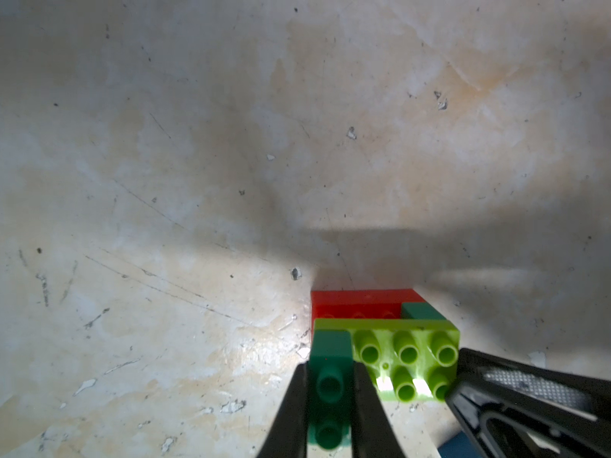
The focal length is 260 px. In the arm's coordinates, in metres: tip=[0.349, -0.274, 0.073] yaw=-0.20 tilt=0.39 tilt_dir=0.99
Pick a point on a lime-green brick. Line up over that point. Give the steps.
Lime-green brick: at (408, 350)
Going straight down, the gripper lands at: (319, 309)
Error right in the image: about 0.031 m
Error up in the image: about 0.002 m
Image right, in the arm's axes = (cos(yaw), sin(yaw)) = (cos(-0.20), sin(-0.20)) = (0.980, -0.199)
Image up, in the arm's axes = (-sin(yaw), cos(yaw)) = (0.199, 0.980)
Move = error right * image right + error up * image up = 0.031 * (0.980, -0.199) + 0.002 * (0.199, 0.980) = (0.031, -0.004) m
New position = tip + move = (0.349, -0.274) + (0.031, -0.004) = (0.380, -0.278) m
Length of the move = sqrt(0.031^2 + (-0.004)^2) = 0.031 m
Lined up before moving (within 0.02 m)? 0.031 >= 0.02, so no
